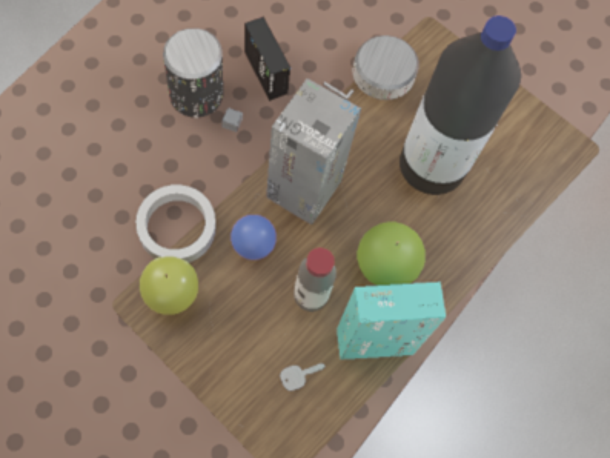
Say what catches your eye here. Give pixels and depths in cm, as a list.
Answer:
- can [384, 66]: 112.8 cm
- bottle [461, 108]: 89.9 cm

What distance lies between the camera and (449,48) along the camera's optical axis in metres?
0.900

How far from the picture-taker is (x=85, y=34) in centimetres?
115.7

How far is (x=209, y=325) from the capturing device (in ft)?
3.354

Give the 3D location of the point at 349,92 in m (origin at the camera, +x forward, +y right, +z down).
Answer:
(1.146, 0.060, -0.185)

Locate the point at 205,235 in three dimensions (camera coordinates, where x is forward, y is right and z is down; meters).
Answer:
(1.037, -0.123, 0.009)

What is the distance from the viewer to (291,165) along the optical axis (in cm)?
95.9

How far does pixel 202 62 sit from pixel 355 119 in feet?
0.742

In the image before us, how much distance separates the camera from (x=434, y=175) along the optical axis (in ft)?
3.457

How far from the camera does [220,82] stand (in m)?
1.078

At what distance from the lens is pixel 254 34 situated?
1.093 meters

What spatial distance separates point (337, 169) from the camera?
101.1 centimetres
